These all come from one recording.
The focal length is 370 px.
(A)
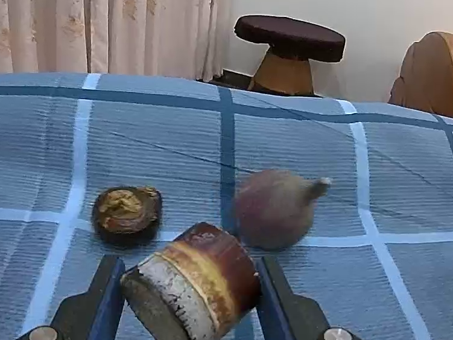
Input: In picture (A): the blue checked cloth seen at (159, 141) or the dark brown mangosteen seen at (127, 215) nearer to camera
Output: dark brown mangosteen
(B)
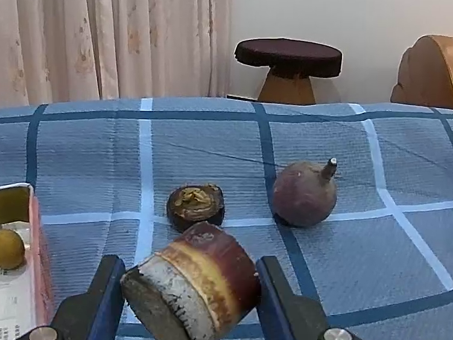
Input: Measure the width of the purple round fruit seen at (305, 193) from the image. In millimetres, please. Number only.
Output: 50
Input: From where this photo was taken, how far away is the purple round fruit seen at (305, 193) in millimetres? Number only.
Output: 255
